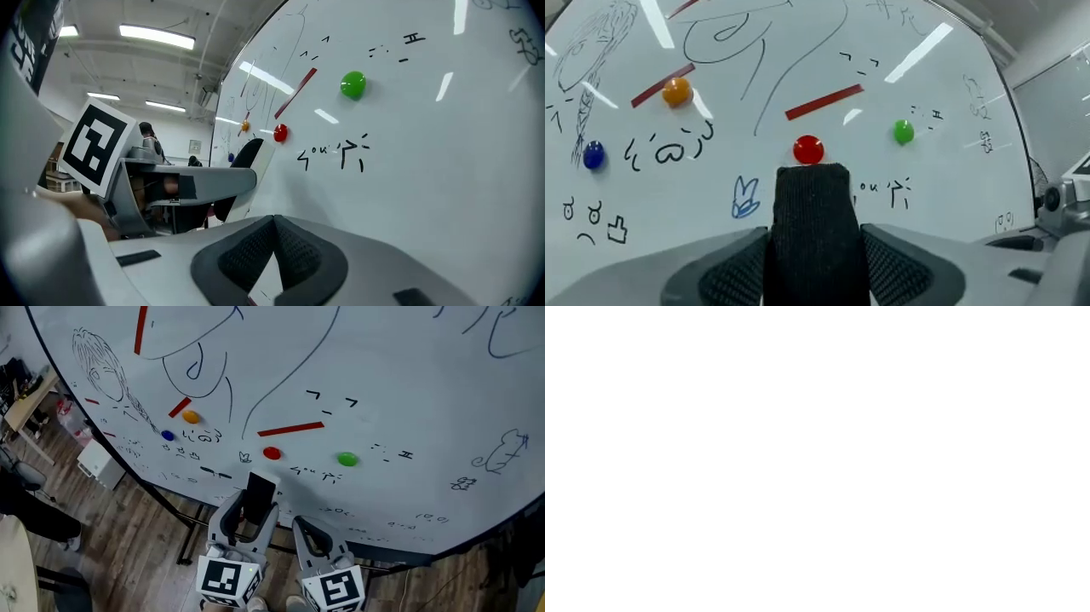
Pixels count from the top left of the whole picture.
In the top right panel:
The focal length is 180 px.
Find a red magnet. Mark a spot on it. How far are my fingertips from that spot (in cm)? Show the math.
Where the fingertips would meet: at (825, 222), depth ≈ 11.0 cm
Red magnet: at (807, 150), depth ≈ 16.9 cm
Forward = object depth − fingertip depth = 16.9 − 11.0 = 5.9 cm
Right of the fingertips ≈ -1.3 cm
Down from the fingertips ≈ -4.4 cm
Straight-line distance = √(forward² + right² + down²) = √(5.9² + (-1.3)² + (-4.4)²) = 7.5 cm
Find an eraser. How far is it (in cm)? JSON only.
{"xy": [813, 266], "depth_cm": 9.5}
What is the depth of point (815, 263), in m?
0.095
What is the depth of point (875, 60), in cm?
24.2
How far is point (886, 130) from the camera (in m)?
0.209
